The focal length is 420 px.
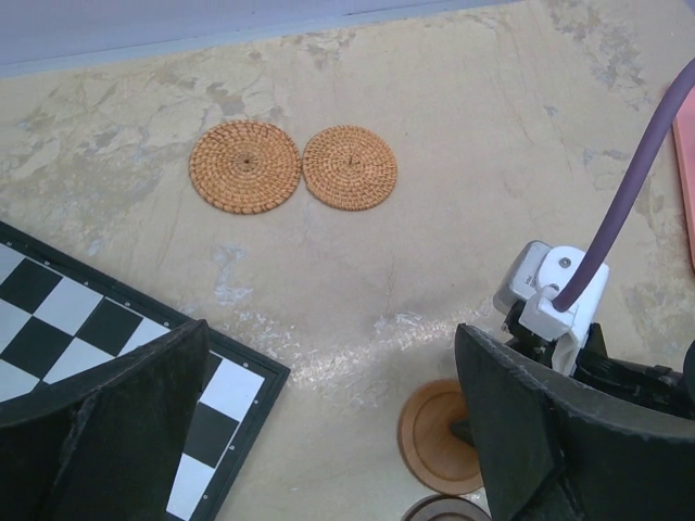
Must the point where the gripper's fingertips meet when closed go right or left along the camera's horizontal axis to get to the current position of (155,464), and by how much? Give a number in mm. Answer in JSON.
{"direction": "left", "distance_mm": 43}

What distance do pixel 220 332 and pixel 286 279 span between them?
7.2 cm

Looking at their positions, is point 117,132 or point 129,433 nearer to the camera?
point 129,433

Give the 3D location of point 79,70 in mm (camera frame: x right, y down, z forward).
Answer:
(-281, -199, 428)

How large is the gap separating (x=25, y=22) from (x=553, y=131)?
1.865ft

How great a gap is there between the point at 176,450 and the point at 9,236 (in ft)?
1.058

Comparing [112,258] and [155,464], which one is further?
[112,258]

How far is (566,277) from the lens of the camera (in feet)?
0.711

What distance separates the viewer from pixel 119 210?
381 millimetres

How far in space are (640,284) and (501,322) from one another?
0.554 feet

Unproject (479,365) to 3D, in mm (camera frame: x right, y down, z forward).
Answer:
(36, 29, 123)

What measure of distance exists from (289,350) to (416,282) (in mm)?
133

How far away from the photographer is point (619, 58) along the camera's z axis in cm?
56.4

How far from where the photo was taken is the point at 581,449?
7.0 cm

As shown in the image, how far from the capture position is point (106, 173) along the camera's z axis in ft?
1.284

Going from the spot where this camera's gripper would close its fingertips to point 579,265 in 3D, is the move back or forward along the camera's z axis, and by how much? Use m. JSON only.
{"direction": "forward", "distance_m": 0.054}

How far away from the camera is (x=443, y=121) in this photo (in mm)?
477

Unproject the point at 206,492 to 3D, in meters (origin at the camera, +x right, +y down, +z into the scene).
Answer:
(-0.104, 0.161, 0.295)

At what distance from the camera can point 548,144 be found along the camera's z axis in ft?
1.601

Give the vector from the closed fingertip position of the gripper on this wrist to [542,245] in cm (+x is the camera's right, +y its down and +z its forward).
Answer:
(10.9, -3.4, 7.7)

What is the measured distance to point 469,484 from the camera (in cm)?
33.7

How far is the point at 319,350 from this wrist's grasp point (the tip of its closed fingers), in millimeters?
222

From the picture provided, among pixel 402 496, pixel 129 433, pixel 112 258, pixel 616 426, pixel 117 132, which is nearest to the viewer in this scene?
pixel 616 426

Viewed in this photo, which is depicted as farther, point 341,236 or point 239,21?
point 239,21

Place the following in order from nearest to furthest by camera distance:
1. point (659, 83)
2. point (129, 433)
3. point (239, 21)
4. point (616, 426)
point (616, 426)
point (129, 433)
point (239, 21)
point (659, 83)

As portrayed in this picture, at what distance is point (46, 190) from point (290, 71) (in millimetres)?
271

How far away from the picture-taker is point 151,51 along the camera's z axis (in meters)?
0.450
